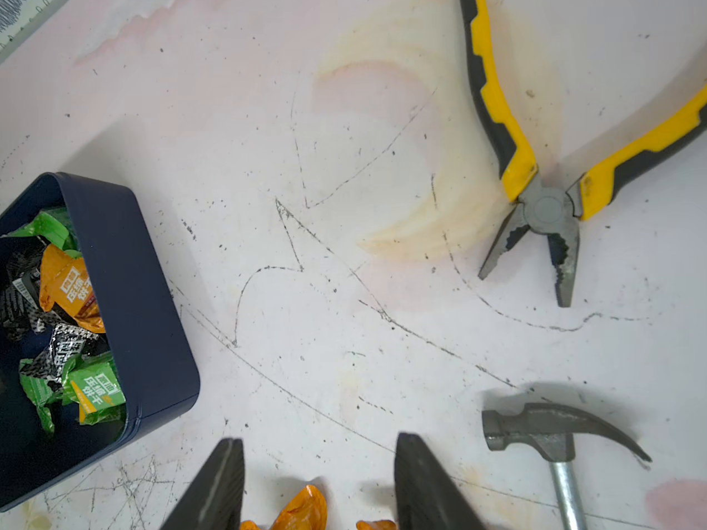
**How far must the jaws travel forward to reach the level of the hammer at (544,425)?
[A] 2.8 cm
[B] 13.1 cm
[C] 6.1 cm**
C

**How far must the jaws travel forward to reach the level of the navy storage box at (14,458)?
[A] 53.2 cm
[B] 27.0 cm
[C] 13.8 cm**
C

**How far must the jaws travel forward to reach the level of the orange packet at (66,289)?
[A] 16.0 cm
[B] 30.4 cm
[C] 57.8 cm**
A

**How far must the jaws travel forward to reach the level of the green packet at (51,224)?
[A] 10.3 cm
[B] 18.4 cm**
B

**In order to align with the hammer at (544,425), should the arm translate left or right?
[A] left
[B] right**
B

**Lateral offset, tool tip to the green packet at (51,224)?
[A] right: 19.3 cm
[B] left: 19.3 cm**
B

**Must the end effector translate rightward to align with the navy storage box at (14,458)?
[A] No
[B] Yes**
A

**The orange packet at (66,289) sideways from the fingers: how far?
[A] right: 17.7 cm
[B] left: 17.7 cm**
B

